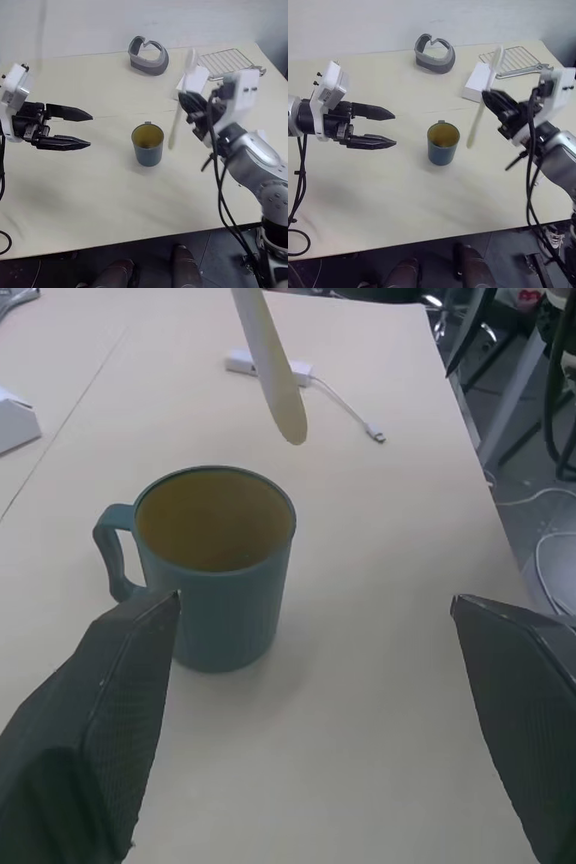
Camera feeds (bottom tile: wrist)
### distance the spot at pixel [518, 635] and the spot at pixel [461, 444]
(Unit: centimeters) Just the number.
44.0

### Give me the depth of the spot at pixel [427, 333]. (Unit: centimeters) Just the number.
65.1

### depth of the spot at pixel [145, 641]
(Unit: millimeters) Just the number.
79

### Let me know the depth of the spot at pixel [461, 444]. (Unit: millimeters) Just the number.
471

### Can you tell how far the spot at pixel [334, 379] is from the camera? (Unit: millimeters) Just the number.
542

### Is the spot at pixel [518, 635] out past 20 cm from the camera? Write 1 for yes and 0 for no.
0

